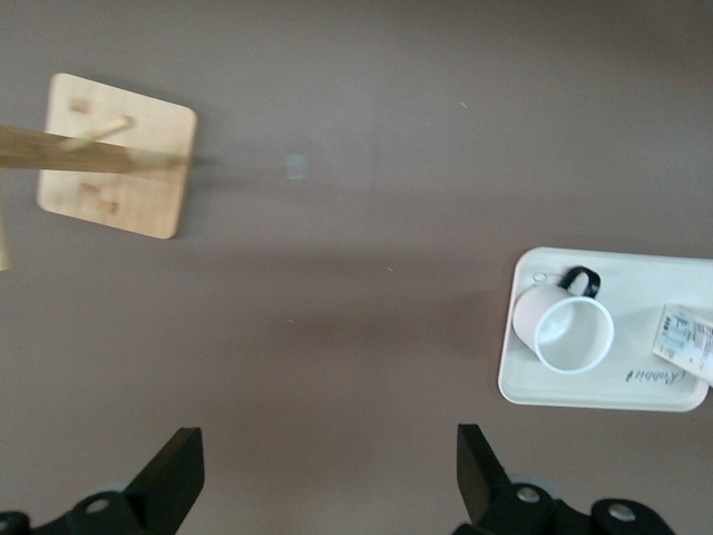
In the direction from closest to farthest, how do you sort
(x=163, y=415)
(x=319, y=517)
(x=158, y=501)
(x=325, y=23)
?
(x=158, y=501), (x=325, y=23), (x=163, y=415), (x=319, y=517)

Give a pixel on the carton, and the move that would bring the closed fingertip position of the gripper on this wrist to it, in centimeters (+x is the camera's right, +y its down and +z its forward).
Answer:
[682, 340], offset (43.1, 2.7, 39.3)

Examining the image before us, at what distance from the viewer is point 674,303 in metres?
0.59

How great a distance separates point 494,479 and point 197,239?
0.50 m

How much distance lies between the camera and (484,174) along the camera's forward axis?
21.29 inches

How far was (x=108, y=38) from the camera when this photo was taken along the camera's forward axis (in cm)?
48.9

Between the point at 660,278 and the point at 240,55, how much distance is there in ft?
2.00

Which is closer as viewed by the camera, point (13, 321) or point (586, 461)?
point (13, 321)

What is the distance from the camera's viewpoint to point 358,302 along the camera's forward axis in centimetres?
56.5

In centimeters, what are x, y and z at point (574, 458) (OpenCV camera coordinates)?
(31.5, 27.3, 62.8)

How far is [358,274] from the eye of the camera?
1.829 ft

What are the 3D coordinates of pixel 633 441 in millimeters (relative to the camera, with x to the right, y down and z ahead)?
(402, 249, 628)

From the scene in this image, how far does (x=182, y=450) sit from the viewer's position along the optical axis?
0.435ft

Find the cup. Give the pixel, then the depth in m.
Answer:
[563,328], 0.587 m

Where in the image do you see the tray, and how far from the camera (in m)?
(529,380), 0.597 m

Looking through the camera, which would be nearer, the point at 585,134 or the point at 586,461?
the point at 585,134

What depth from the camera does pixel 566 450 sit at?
625mm

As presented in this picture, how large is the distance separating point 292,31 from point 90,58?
0.23 m

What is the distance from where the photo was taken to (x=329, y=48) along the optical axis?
1.650ft

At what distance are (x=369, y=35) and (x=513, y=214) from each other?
11.03 inches
